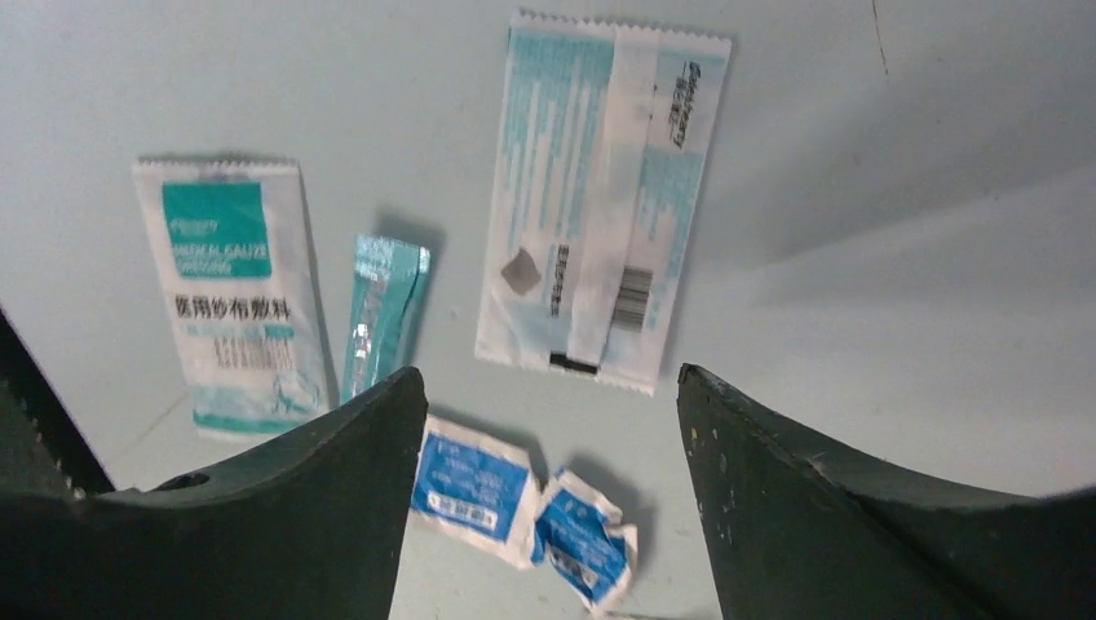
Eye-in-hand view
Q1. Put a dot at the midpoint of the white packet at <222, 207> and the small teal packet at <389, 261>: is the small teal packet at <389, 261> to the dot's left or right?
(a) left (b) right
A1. (b)

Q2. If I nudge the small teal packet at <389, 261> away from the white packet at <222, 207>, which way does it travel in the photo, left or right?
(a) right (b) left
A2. (a)

